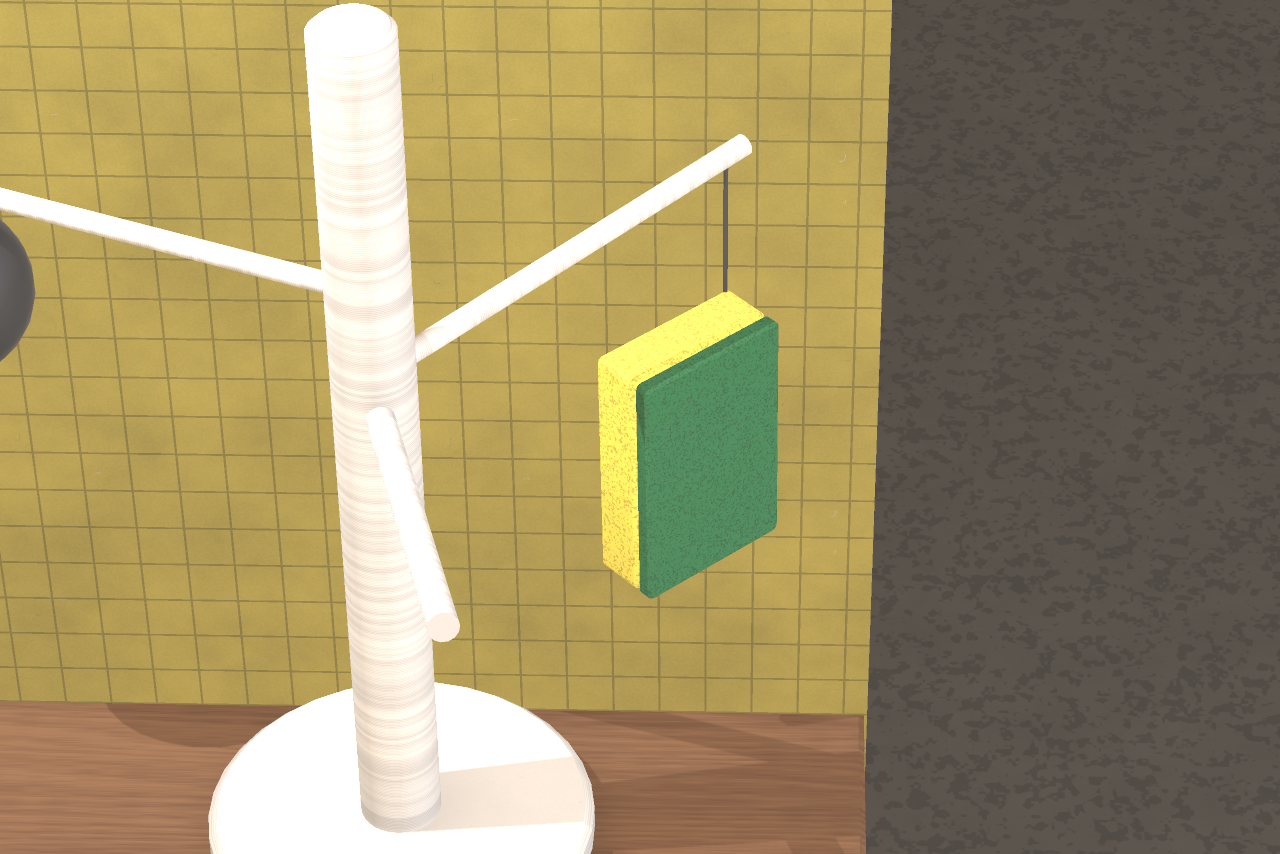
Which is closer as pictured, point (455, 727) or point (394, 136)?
point (394, 136)

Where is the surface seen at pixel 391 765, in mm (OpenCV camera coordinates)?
(-80, 109, 1268)

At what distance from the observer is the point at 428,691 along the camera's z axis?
1.257m

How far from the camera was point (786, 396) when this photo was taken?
5.216ft

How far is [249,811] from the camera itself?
1295mm

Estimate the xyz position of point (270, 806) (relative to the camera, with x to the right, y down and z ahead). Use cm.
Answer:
(-12.2, 12.5, 129.7)

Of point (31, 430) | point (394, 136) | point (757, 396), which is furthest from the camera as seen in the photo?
point (31, 430)

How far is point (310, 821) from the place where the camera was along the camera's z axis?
1.291 metres

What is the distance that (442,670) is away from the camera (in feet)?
5.539

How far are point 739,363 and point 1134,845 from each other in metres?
1.288

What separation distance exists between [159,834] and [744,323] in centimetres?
25.9

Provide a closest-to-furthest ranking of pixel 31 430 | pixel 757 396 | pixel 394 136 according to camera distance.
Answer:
pixel 394 136 → pixel 757 396 → pixel 31 430

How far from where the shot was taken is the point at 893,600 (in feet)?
8.790

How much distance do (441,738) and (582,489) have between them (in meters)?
0.315

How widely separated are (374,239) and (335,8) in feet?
0.227

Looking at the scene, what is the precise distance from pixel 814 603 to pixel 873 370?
12.6 cm

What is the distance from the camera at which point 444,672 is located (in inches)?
66.49

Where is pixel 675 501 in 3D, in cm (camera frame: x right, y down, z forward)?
(1.2, 2.4, 128.0)

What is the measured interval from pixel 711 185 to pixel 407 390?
1.213 ft

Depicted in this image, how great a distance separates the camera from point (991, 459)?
2.798 metres

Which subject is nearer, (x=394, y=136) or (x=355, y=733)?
(x=394, y=136)

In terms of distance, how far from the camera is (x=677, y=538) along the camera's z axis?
1.290 metres

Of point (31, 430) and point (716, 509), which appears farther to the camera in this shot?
point (31, 430)
